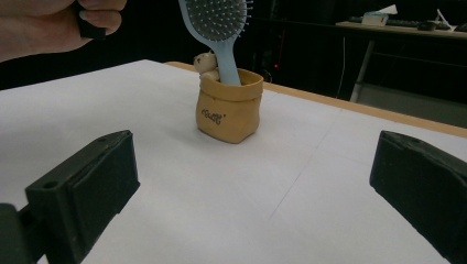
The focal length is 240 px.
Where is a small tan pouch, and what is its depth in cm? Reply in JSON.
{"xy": [227, 106], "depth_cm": 27.5}
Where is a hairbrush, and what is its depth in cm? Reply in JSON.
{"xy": [215, 18], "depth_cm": 24.2}
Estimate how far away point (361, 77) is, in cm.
150.3
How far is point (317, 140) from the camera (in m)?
0.315
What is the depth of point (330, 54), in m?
1.601
